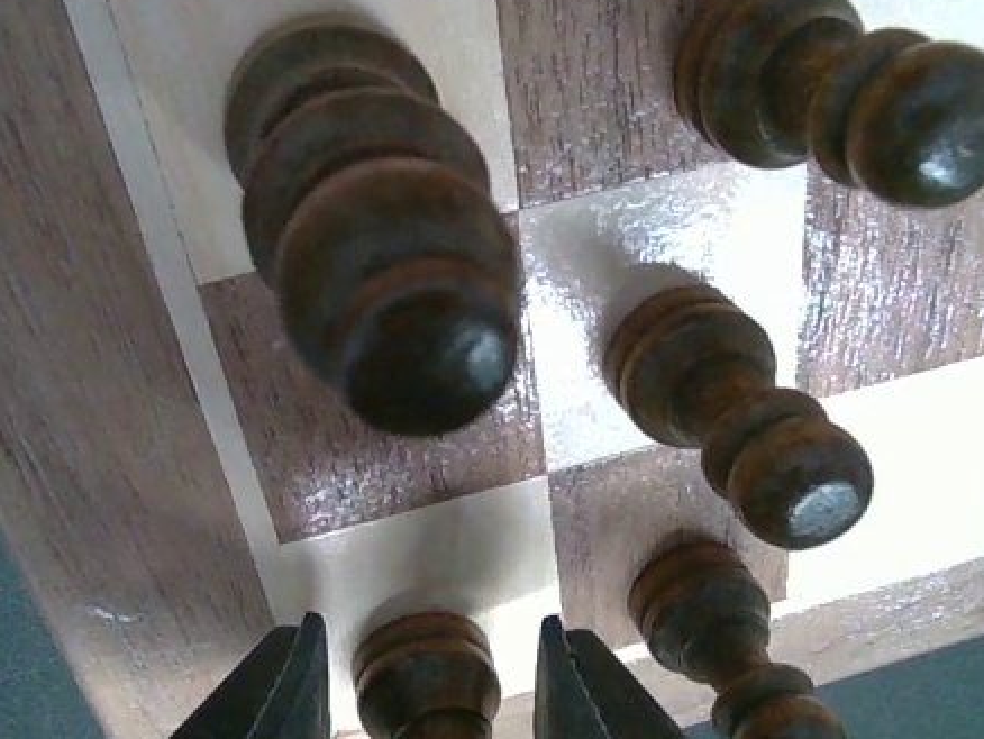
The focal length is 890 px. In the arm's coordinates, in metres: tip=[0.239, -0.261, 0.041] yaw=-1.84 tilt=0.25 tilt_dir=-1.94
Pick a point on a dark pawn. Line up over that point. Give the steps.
Dark pawn: pixel (904, 115)
Where the gripper would land: (436, 672)
Offset right in the picture ≈ 0.027 m
Offset up in the picture ≈ 0.061 m
Picture right, in the arm's axes = (cos(yaw), sin(yaw)) = (cos(-1.84), sin(-1.84)) = (-0.266, -0.964)
Picture up, in the arm's axes = (-sin(yaw), cos(yaw)) = (0.964, -0.266)
Move = offset right × picture right + offset up × picture up = 0.027 × (-0.266, -0.964) + 0.061 × (0.964, -0.266) = (0.052, -0.042) m
New position = tip + move = (0.239, -0.261) + (0.052, -0.042) = (0.291, -0.303) m
Distance to move = √(0.052² + (-0.042)²) = 0.067 m
Lined up before the move (within 0.02 m)? 0.067 ≥ 0.02, so no
